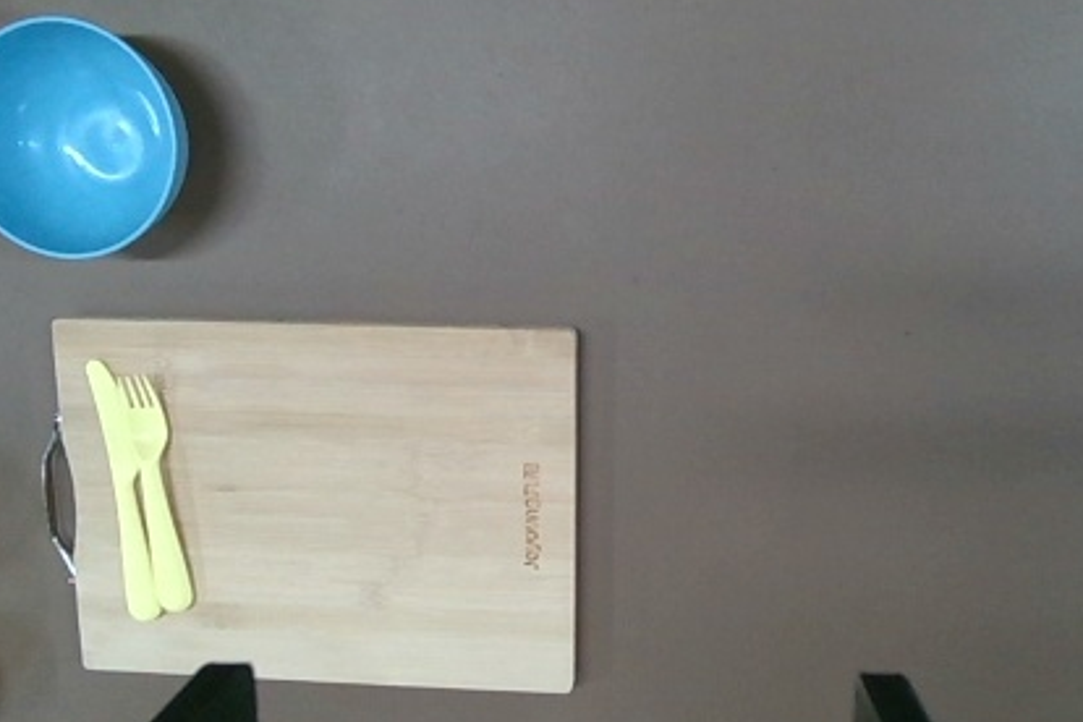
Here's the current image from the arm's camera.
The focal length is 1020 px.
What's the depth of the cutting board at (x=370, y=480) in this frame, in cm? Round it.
64 centimeters
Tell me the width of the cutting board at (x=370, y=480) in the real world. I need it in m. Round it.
0.33 meters
